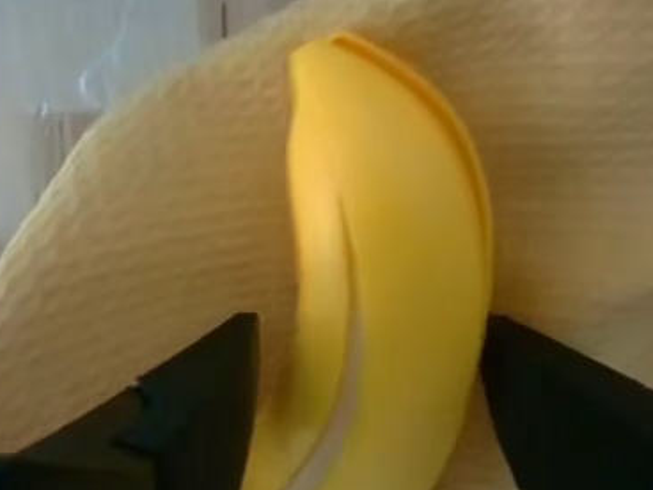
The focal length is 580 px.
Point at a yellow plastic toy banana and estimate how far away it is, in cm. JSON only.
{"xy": [387, 268], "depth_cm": 9.4}
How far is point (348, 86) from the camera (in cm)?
8.9
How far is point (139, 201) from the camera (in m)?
0.099
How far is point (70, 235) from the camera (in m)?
0.098
